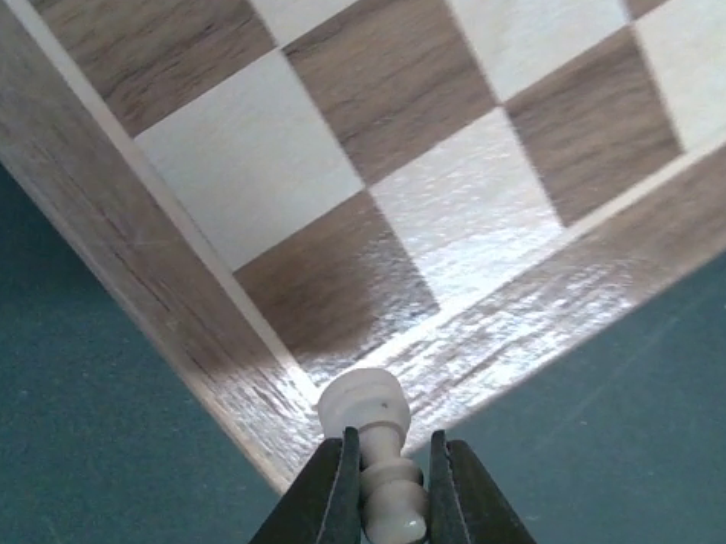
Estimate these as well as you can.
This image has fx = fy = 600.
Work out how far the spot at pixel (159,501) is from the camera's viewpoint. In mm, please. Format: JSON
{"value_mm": 156}
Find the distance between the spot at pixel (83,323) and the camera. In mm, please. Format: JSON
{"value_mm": 141}
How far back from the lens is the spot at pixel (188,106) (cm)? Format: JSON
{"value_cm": 10.7}
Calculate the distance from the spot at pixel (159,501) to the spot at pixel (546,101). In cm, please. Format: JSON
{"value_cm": 13.4}
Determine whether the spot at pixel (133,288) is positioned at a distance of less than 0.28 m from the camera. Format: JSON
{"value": true}
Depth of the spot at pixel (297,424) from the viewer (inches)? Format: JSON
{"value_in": 5.0}
